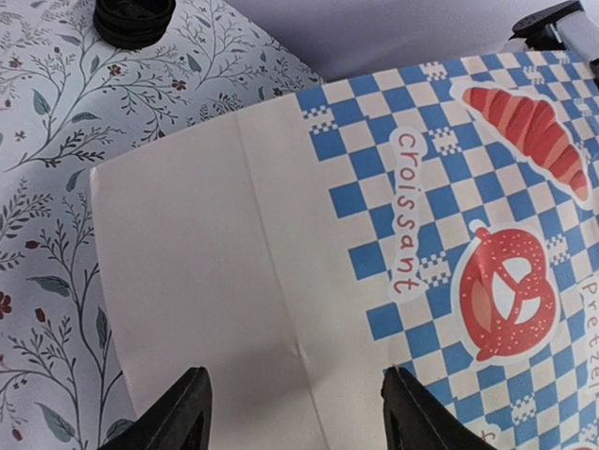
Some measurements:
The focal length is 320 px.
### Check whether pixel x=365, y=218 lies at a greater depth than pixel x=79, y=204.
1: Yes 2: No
2

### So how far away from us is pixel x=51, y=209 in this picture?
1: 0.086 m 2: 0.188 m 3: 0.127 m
2

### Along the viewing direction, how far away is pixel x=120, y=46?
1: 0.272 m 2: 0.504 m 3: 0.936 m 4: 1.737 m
1

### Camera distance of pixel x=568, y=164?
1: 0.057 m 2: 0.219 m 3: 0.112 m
3

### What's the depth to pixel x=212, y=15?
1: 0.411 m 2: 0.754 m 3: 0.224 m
1

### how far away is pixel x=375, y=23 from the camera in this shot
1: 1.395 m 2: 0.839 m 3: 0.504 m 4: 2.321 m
3

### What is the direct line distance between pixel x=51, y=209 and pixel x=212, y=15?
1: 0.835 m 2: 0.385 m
2

